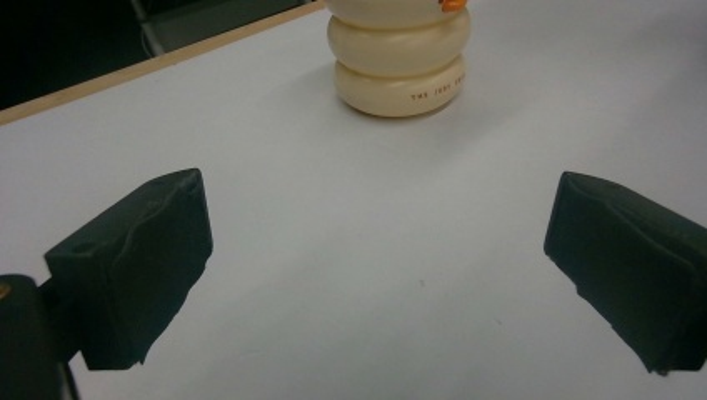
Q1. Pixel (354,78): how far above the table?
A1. Its height is 3.3 cm.

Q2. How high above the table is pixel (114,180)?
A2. It's 0.0 cm up.

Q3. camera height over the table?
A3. The camera is at 15.9 cm.

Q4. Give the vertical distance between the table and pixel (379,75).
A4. Its height is 3.8 cm.

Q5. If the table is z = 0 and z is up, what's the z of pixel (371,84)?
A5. It's 3.1 cm up.

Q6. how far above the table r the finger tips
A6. The tips are 8.5 cm up.

